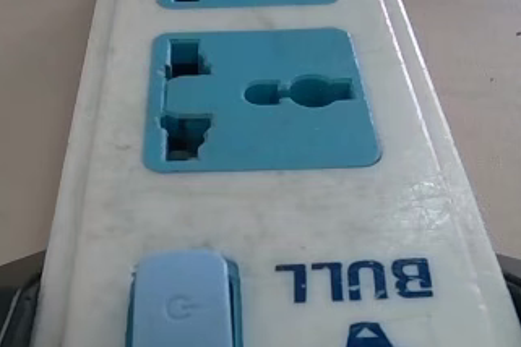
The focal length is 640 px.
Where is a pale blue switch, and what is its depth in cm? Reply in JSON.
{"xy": [182, 326], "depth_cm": 6.8}
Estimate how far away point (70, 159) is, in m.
0.092
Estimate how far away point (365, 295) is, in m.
0.072
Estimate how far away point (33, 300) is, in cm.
8.0
